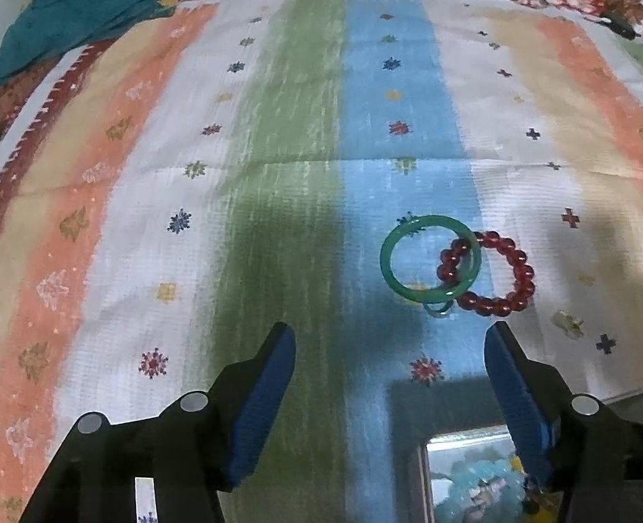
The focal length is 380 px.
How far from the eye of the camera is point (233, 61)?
42.4cm

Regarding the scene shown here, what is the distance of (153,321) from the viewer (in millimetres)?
263

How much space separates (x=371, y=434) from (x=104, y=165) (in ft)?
1.176

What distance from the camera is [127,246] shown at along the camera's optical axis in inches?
11.73

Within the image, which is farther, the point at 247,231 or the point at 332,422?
the point at 247,231

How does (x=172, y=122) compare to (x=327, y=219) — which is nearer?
(x=327, y=219)

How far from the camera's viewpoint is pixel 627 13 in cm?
48.8

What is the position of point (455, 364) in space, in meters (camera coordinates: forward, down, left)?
(0.236, 0.070, -0.087)

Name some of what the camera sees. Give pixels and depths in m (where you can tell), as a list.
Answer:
- red bead bracelet [497, 274]
- green bangle [431, 266]
- small pale trinket [568, 323]: 0.237 m
- small green ring [437, 309]

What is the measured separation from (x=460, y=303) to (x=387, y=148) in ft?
0.528

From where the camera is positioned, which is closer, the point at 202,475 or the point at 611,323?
the point at 202,475

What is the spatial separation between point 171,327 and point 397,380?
16.2 centimetres

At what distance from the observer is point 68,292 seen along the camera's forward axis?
28.1 centimetres

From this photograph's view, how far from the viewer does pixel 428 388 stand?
0.757 ft

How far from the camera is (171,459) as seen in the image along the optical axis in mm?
64

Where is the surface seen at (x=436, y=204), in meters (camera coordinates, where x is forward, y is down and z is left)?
(0.298, -0.046, -0.093)

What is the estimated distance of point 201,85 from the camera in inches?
15.87
